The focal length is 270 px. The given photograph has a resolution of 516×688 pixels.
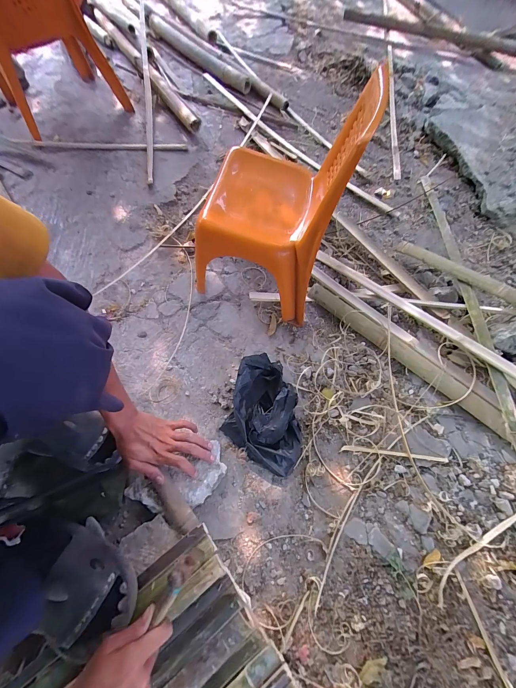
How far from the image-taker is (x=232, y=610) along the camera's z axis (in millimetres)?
438

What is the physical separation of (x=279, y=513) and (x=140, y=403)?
1.256 ft

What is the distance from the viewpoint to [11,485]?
0.562m

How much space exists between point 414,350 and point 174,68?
5.320 ft

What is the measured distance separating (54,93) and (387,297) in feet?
5.217

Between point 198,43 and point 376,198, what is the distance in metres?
1.353

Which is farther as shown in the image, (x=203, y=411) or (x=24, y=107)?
(x=24, y=107)

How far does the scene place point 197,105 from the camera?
3.629 ft

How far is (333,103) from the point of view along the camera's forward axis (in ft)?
3.620

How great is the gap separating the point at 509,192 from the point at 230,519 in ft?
3.766

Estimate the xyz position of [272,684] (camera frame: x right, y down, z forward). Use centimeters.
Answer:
(2.1, 50.6, 40.7)

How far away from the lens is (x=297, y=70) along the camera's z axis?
1.134m

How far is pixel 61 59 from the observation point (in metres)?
1.295

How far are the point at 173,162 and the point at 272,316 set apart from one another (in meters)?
0.700

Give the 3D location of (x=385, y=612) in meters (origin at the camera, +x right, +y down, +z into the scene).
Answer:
(0.229, 0.485, 0.494)

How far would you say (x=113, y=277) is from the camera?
0.761 meters

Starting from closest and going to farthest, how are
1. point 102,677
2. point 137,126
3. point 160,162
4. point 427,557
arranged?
point 102,677 → point 427,557 → point 160,162 → point 137,126

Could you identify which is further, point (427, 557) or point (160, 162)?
point (160, 162)

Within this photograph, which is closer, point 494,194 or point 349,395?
point 349,395

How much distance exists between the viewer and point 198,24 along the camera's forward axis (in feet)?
4.083

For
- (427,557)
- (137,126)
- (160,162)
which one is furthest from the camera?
(137,126)

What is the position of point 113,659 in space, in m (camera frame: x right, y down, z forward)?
(-0.184, 0.403, 0.350)

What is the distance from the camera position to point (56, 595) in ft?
1.314
